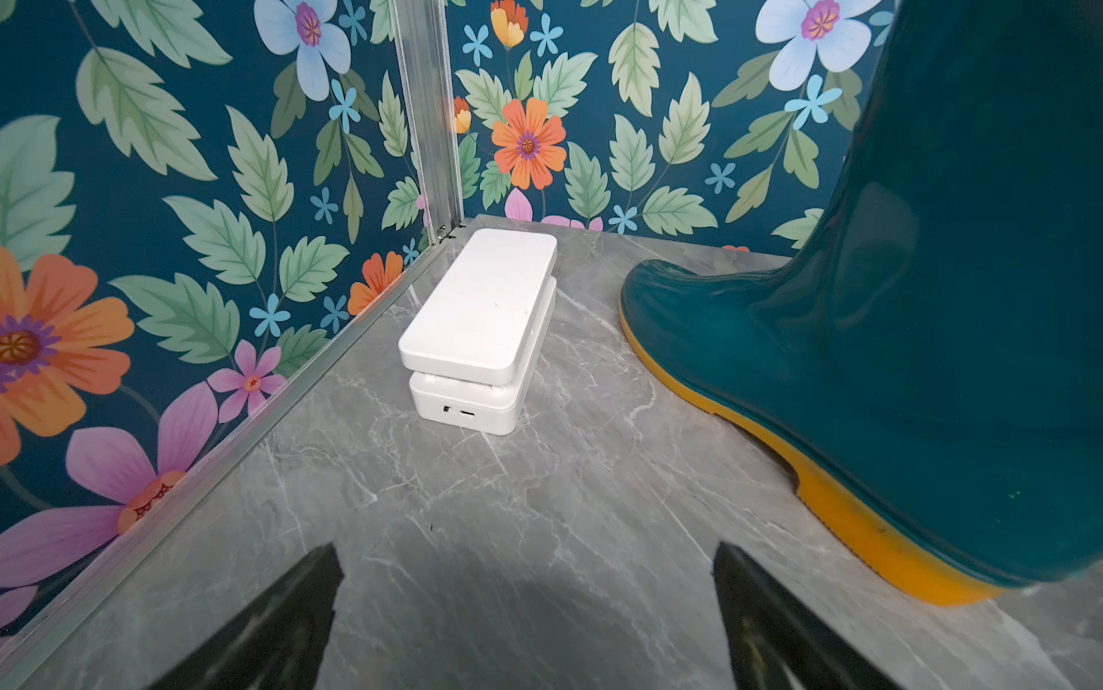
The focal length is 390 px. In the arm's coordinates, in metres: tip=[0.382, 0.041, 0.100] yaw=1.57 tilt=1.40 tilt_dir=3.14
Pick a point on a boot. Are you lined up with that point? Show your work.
Boot: pixel (905, 357)
Going straight down, the gripper lands at: (533, 683)
Error right in the picture ≈ 0.148 m
Error up in the picture ≈ 0.074 m
Picture right, in the arm's axes = (cos(yaw), sin(yaw)) = (cos(1.57), sin(1.57)) = (0.001, 1.000)
Picture up, in the arm's axes = (-sin(yaw), cos(yaw)) = (-1.000, 0.001)
Move = error right × picture right + error up × picture up = 0.148 × (0.001, 1.000) + 0.074 × (-1.000, 0.001) = (-0.074, 0.148) m
Target = tip + move = (0.382, 0.041) + (-0.074, 0.148) = (0.308, 0.189) m
Distance to move = √((-0.074)² + 0.148²) = 0.165 m
Lined up (within 0.02 m)? 0.165 ≥ 0.02, so no
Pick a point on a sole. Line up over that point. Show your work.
Sole: pixel (898, 559)
Going straight down, the gripper lands at: (533, 683)
Error right in the picture ≈ 0.158 m
Error up in the picture ≈ 0.035 m
Picture right, in the arm's axes = (cos(yaw), sin(yaw)) = (cos(1.57), sin(1.57)) = (0.001, 1.000)
Picture up, in the arm's axes = (-sin(yaw), cos(yaw)) = (-1.000, 0.001)
Move = error right × picture right + error up × picture up = 0.158 × (0.001, 1.000) + 0.035 × (-1.000, 0.001) = (-0.035, 0.158) m
Target = tip + move = (0.382, 0.041) + (-0.035, 0.158) = (0.347, 0.199) m
Distance to move = √((-0.035)² + 0.158²) = 0.162 m
Lined up already (within 0.02 m)? 0.162 ≥ 0.02, so no
